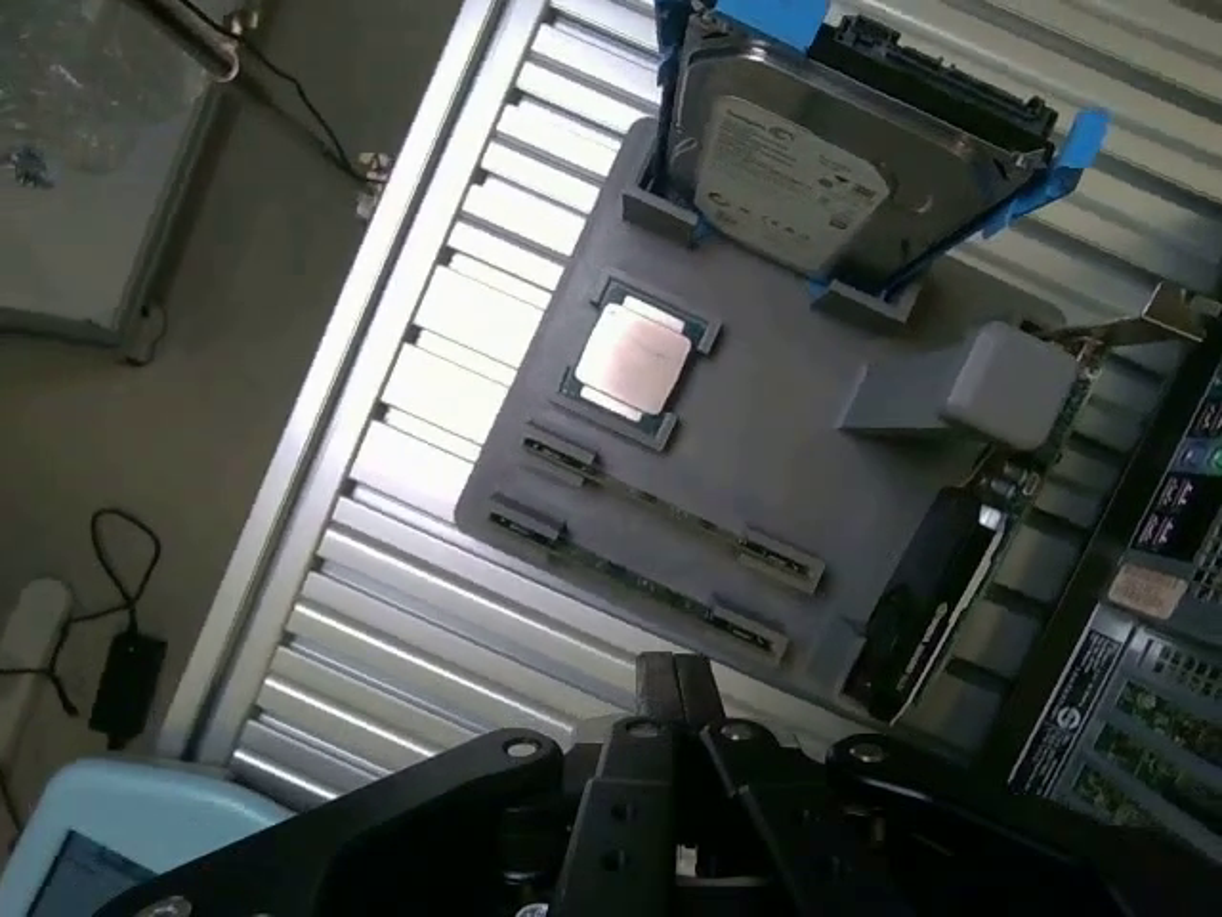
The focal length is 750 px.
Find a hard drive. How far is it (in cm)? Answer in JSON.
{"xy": [823, 161], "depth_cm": 22.8}
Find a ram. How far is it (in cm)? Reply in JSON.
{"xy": [638, 577], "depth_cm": 34.5}
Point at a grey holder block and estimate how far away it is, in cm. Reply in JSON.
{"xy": [905, 396], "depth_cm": 26.6}
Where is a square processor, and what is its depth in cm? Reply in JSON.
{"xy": [631, 358], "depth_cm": 32.8}
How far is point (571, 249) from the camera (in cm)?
34.4
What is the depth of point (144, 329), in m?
1.207
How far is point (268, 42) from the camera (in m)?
1.187
